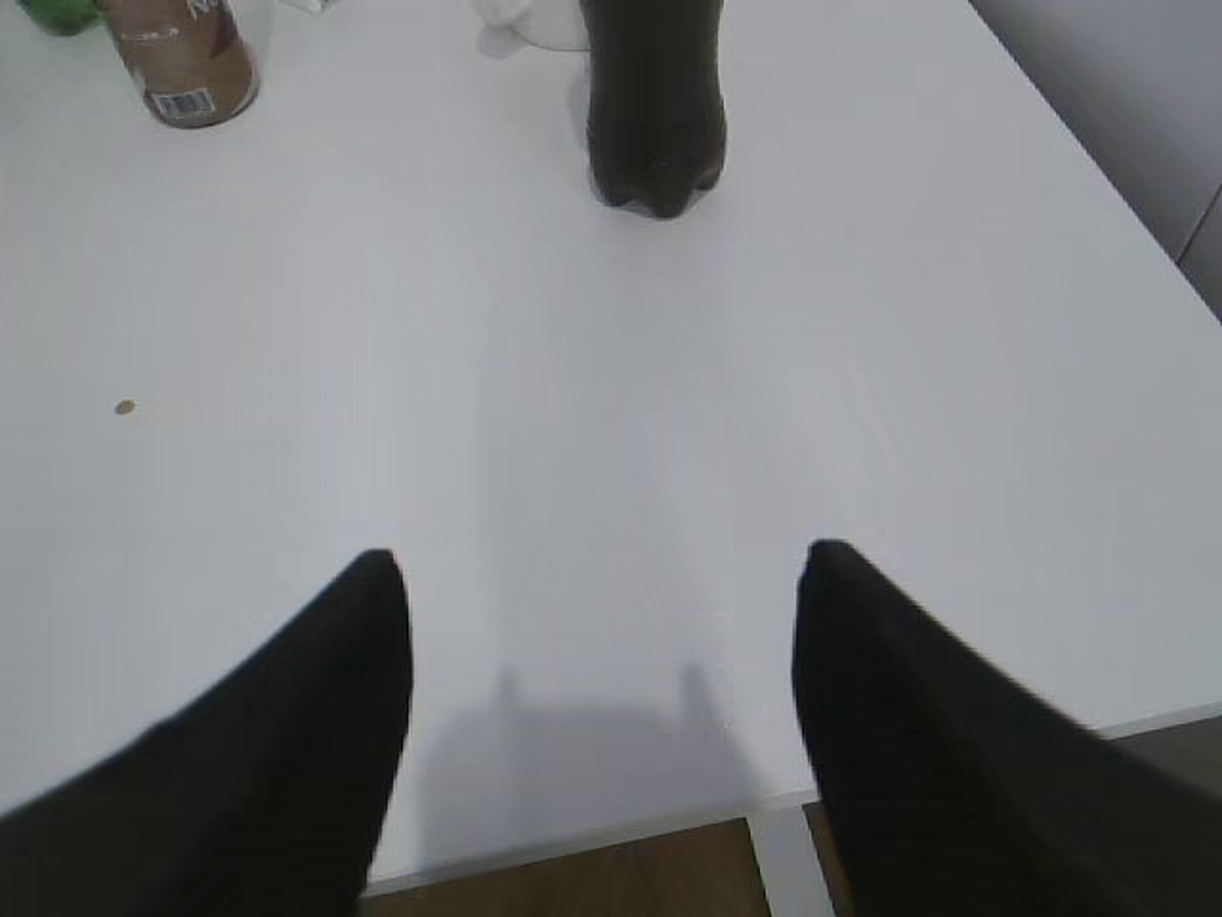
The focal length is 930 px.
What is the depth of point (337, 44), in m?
0.484
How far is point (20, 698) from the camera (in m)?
0.292
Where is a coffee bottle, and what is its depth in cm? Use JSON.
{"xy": [188, 62], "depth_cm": 42.6}
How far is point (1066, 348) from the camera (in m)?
0.336
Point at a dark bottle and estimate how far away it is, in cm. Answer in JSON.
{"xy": [655, 96], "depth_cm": 34.2}
